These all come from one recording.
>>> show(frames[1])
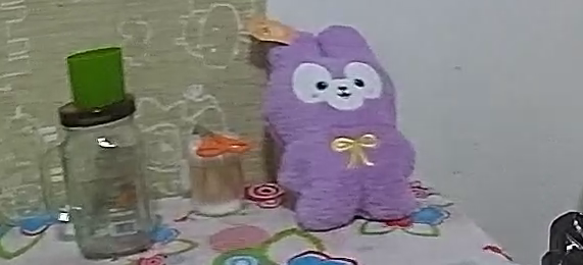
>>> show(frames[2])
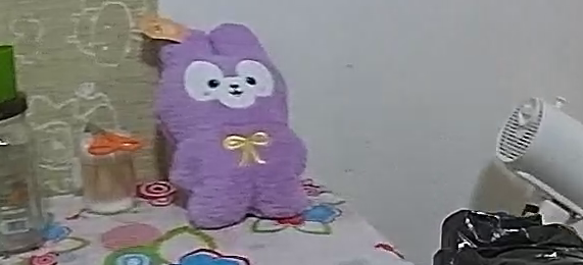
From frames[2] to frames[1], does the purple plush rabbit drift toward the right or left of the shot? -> Right
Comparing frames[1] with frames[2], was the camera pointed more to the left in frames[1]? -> Yes
